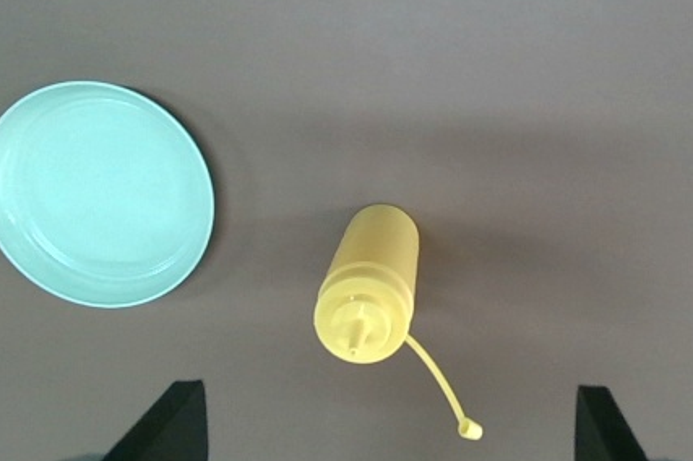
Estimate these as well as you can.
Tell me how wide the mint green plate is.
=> 0.199 metres
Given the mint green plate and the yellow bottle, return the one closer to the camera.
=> the yellow bottle
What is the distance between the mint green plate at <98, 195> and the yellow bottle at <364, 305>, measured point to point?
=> 0.301 metres
